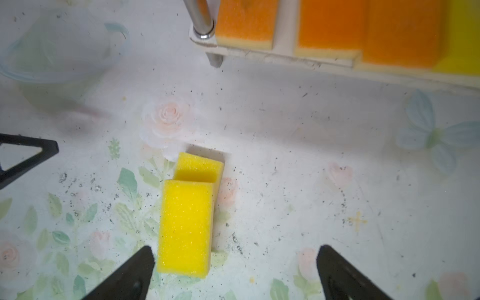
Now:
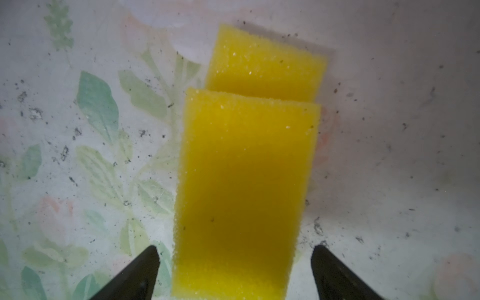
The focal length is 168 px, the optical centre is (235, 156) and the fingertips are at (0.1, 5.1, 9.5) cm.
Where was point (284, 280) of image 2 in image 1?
[205, 261]
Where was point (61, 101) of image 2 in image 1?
[111, 181]
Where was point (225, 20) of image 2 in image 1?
[184, 144]
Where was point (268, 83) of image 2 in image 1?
[198, 173]
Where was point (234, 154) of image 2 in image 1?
[181, 204]
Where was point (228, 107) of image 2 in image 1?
[179, 186]
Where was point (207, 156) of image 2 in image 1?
[172, 204]
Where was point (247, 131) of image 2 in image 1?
[186, 194]
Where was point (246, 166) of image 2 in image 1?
[186, 208]
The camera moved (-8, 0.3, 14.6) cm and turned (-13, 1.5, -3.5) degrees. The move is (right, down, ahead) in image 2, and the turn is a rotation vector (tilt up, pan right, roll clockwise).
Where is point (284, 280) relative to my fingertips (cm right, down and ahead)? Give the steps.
Match in image 1: (205, 261)
Lens distortion: small
Without the rotation = (205, 261) rotated by (13, -1.5, 3.5) degrees = (199, 212)
Disparity in x = 199 - 284 = -85 px
Pixels from centre = 199 - 235 = -36 px
Depth = (focal length * move right - pixels from centre * move ahead) / disparity = (168 * (-8) - (-36) * 14.6) / (-85) = (-1344 - (-525.6)) / (-85) = -818.4 / (-85) = 9.6 cm
Right of the camera ≈ 2.8 cm
Down from the camera ≈ 6.6 cm
Offset = (right, down, depth) - fingertips = (2.8, 6.6, 9.6) - (0.1, 5.1, 9.5) = (2.7, 1.5, 0.1) cm
Between the fingers? maybe
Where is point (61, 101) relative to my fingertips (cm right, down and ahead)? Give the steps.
Match in image 1: (111, 181)
Lens distortion: small
Without the rotation = (111, 181) rotated by (13, -1.5, 3.5) degrees = (104, 135)
Disparity in x = 104 - 61 = 43 px
Pixels from centre = 104 - 235 = -131 px
Depth = (focal length * move right - pixels from centre * move ahead) / disparity = (168 * (-8) - (-131) * 14.6) / 43 = (-1344 - (-1912.6)) / 43 = 568.6 / 43 = 13.2 cm
Right of the camera ≈ -13.7 cm
Down from the camera ≈ -4.1 cm
Offset = (right, down, depth) - fingertips = (-13.7, -4.1, 13.2) - (0.1, 5.1, 9.5) = (-13.8, -9.2, 3.7) cm
Between the fingers? no
